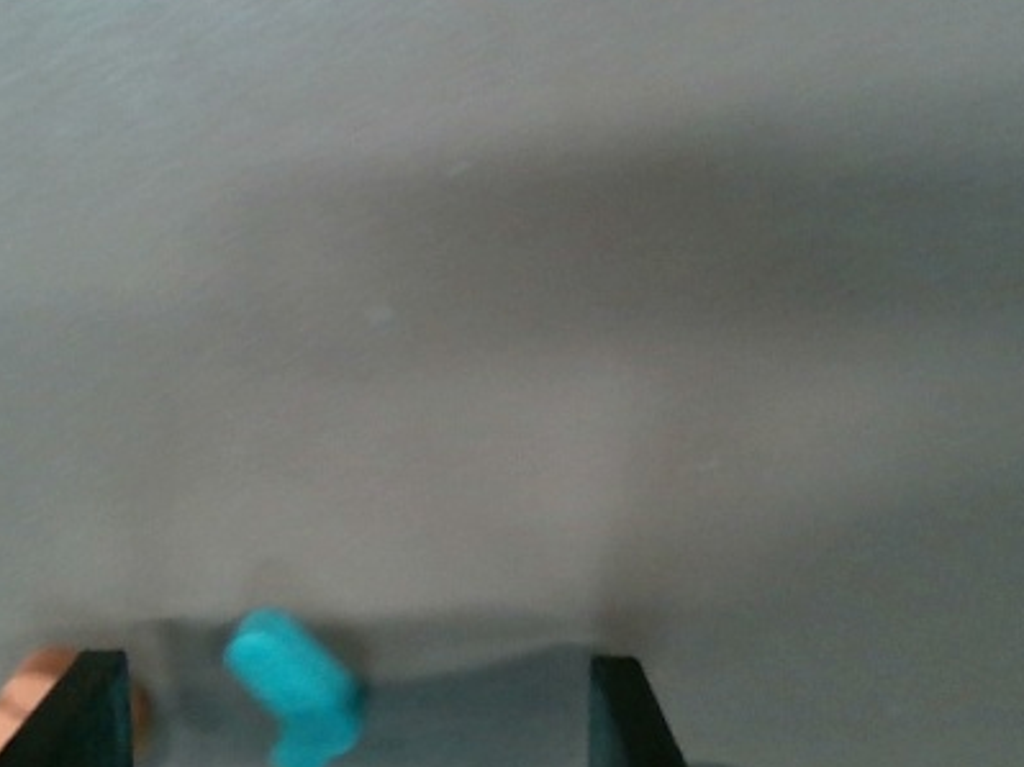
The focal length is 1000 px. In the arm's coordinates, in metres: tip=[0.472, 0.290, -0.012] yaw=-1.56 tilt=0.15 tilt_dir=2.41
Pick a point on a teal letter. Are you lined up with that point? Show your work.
Teal letter: at (296, 693)
Where the gripper would land: (366, 696)
Gap right in the image: about -0.009 m
Gap up in the image: about 0.007 m
Image right, in the arm's axes = (cos(yaw), sin(yaw)) = (cos(-1.56), sin(-1.56)) = (0.011, -1.000)
Image up, in the arm's axes = (-sin(yaw), cos(yaw)) = (1.000, 0.011)
Move = gap right * image right + gap up * image up = -0.009 * (0.011, -1.000) + 0.007 * (1.000, 0.011) = (0.007, 0.009) m
New position = tip + move = (0.472, 0.290) + (0.007, 0.009) = (0.479, 0.299) m
Length of the move = sqrt(0.007^2 + 0.009^2) = 0.011 m
Lined up (within 0.02 m)? 0.011 < 0.02, so yes
